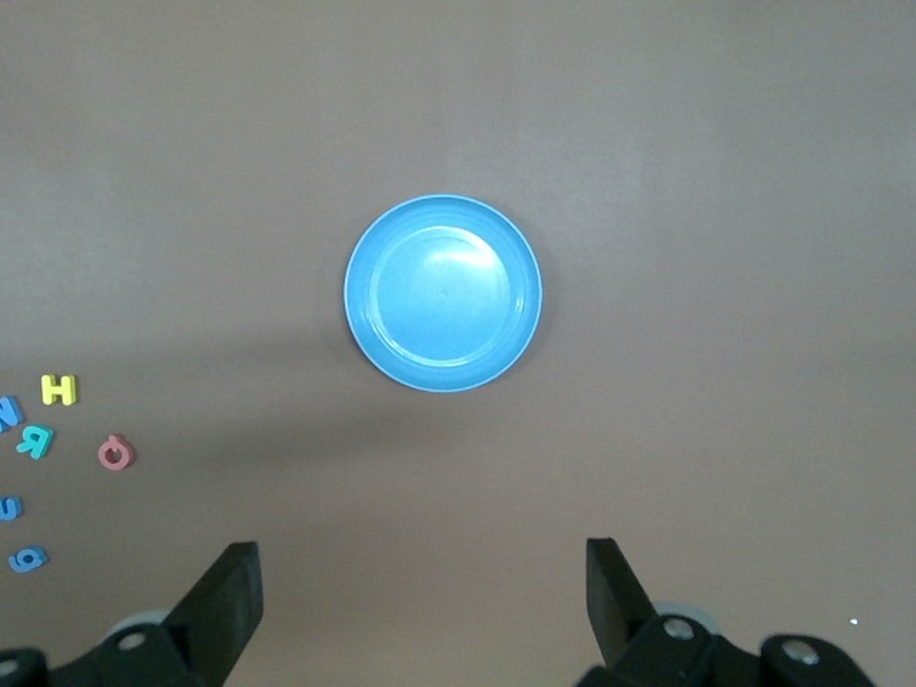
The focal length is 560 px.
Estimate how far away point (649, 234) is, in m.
0.571
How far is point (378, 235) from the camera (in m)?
0.553
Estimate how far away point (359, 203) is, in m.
0.562
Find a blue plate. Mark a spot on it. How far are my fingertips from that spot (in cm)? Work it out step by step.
Where the fingertips would meet: pixel (424, 547), depth ≈ 16.4 cm
Blue plate: pixel (444, 294), depth ≈ 57.2 cm
Ahead = object depth − fingertip depth = 57.2 − 16.4 = 40.8 cm
Right of the fingertips ≈ -0.6 cm
Down from the fingertips ≈ -11.3 cm
Straight-line distance = √(ahead² + right² + down²) = √(40.8² + (-0.6)² + (-11.3)²) = 42.3 cm
